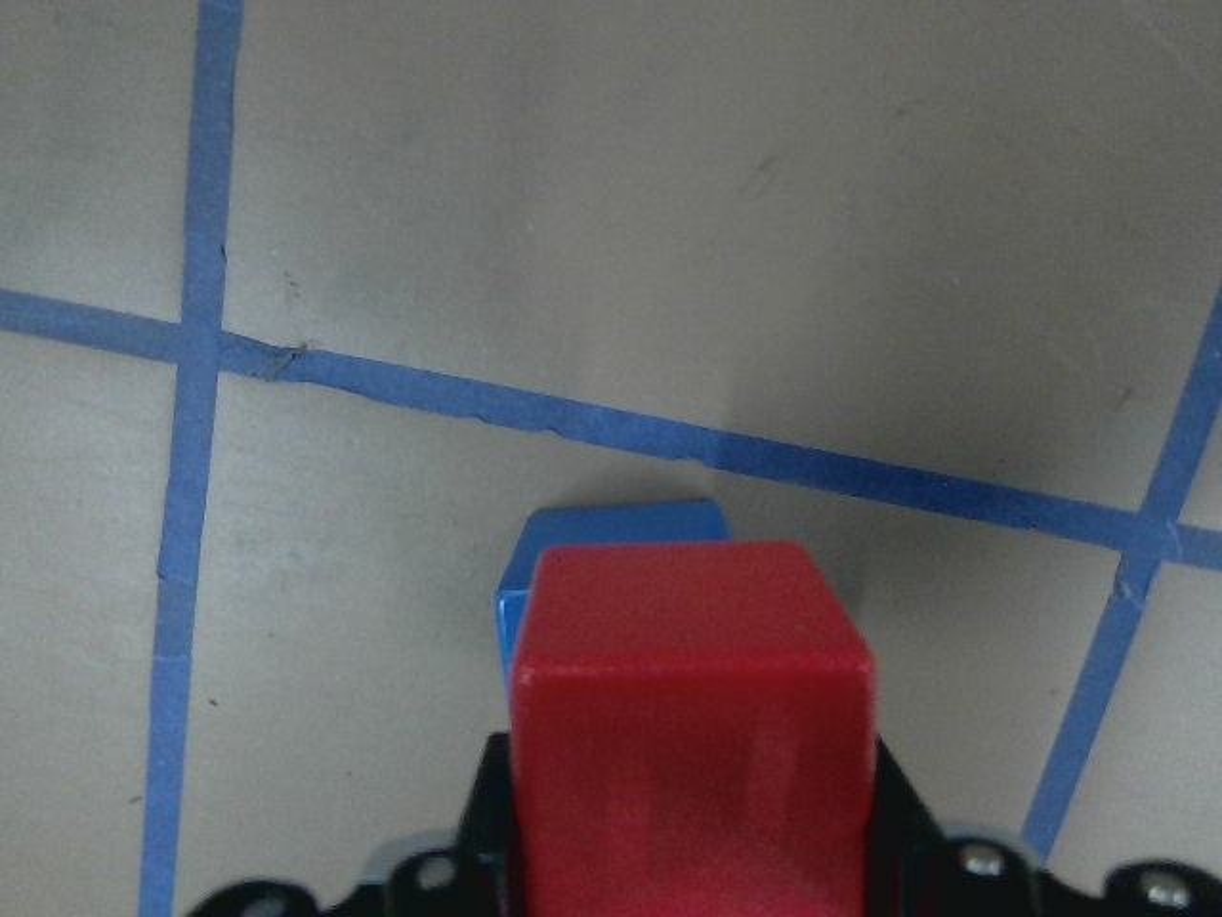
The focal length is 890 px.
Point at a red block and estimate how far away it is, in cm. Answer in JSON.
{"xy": [694, 734], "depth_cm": 12.1}
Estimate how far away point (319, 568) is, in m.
0.23
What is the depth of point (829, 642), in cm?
12.3
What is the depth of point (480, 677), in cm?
23.5
